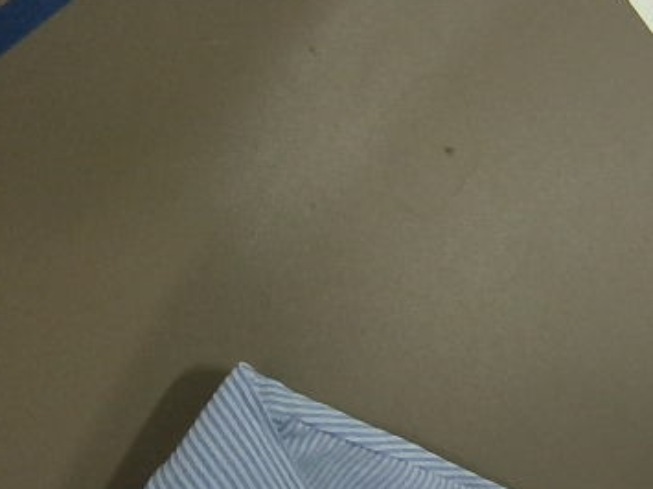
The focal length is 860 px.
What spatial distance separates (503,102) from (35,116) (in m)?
0.163

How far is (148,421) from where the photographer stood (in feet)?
0.782

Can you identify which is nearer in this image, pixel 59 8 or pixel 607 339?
pixel 59 8

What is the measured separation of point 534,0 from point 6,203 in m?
0.205

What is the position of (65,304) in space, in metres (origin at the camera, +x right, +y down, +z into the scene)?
(-0.069, 0.016, 0.231)

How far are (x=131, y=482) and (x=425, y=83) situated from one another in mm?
158

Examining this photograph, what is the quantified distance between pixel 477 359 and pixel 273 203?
90 mm

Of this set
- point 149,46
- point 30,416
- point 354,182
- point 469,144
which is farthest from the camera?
point 469,144

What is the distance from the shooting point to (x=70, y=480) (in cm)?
22.8

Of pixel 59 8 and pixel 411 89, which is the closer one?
pixel 59 8

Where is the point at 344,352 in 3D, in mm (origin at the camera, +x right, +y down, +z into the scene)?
(6, 33, 268)

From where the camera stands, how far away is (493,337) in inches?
11.61

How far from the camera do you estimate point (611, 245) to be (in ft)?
1.067

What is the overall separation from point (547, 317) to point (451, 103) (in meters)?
0.084

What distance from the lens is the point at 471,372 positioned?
0.290 metres

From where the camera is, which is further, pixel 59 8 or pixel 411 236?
pixel 411 236

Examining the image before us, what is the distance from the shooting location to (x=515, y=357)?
29.9cm

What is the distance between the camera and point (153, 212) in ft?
0.803

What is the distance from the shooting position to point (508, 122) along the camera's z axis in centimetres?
30.8

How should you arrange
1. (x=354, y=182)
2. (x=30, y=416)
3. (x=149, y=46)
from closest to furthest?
(x=30, y=416) < (x=149, y=46) < (x=354, y=182)

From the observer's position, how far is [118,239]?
0.785ft

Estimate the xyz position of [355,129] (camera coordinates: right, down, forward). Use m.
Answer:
(0.010, -0.038, 0.278)
